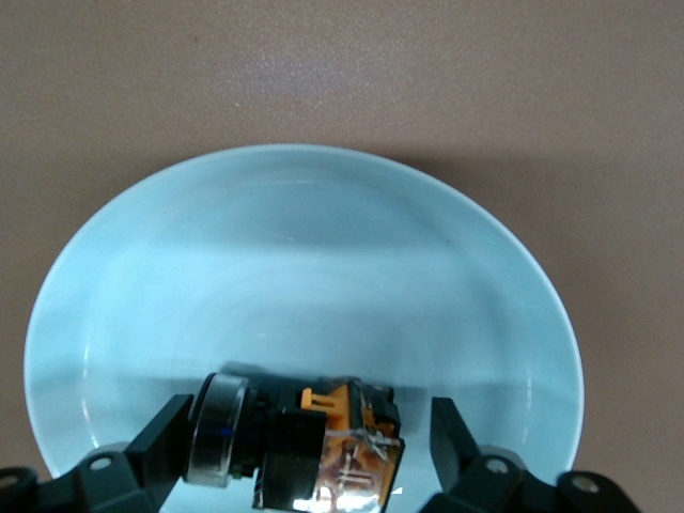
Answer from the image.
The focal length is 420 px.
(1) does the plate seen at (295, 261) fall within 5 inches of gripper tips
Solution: Yes
